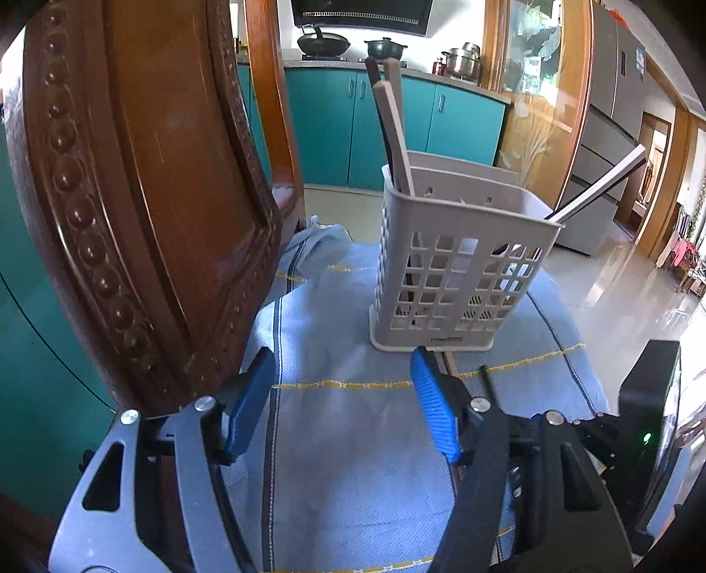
[INFO] the spot at (466, 218) range from camera: 15 cm
[INFO] the spot at (389, 182) camera depth: 16 cm
[INFO] the spot at (505, 391) depth: 21 cm
[INFO] farther from viewpoint the spot at (381, 452) vs the spot at (150, 393): The spot at (381, 452)
